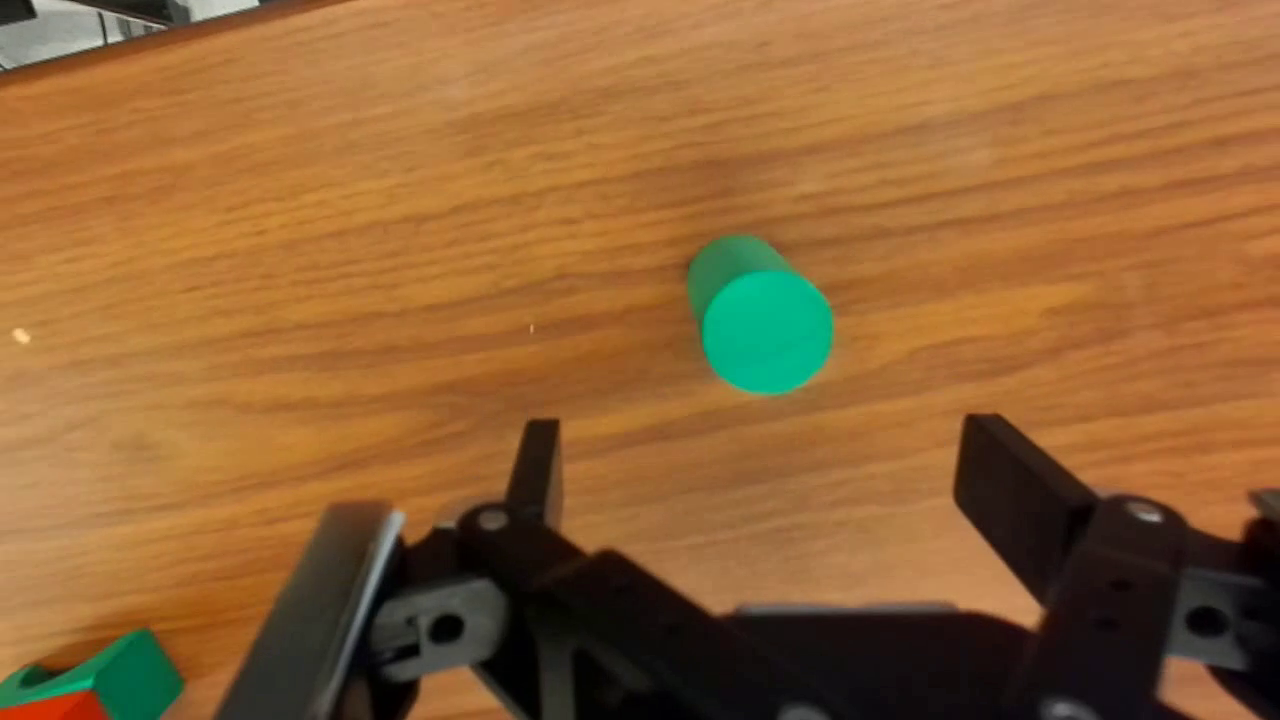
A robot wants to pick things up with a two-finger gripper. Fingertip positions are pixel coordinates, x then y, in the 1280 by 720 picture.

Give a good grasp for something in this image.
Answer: [[664, 346], [846, 261]]

